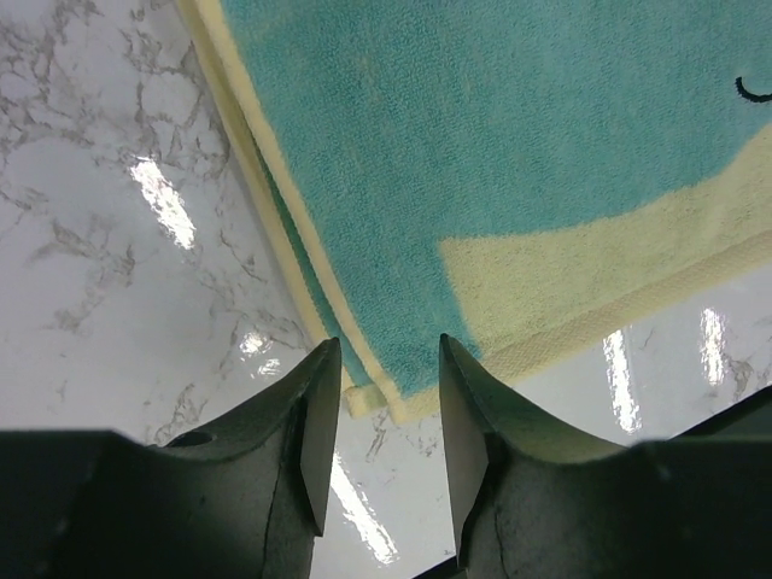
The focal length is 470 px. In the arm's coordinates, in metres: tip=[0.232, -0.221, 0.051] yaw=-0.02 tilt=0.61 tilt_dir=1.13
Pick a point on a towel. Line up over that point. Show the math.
Towel: pixel (510, 175)
Where the gripper would land: (363, 311)
Error right in the picture ≈ 0.059 m
Error up in the picture ≈ 0.049 m
Picture right, in the arm's axes = (cos(yaw), sin(yaw)) = (cos(-0.02), sin(-0.02)) = (1.000, -0.020)
Picture up, in the arm's axes = (-sin(yaw), cos(yaw)) = (0.020, 1.000)
Move = error right × picture right + error up × picture up = 0.059 × (1.000, -0.020) + 0.049 × (0.020, 1.000) = (0.060, 0.048) m
New position = tip + move = (0.232, -0.221) + (0.060, 0.048) = (0.292, -0.173) m
Distance to move = √(0.060² + 0.048²) = 0.077 m
Lined up already (within 0.02 m)? 0.077 ≥ 0.02, so no
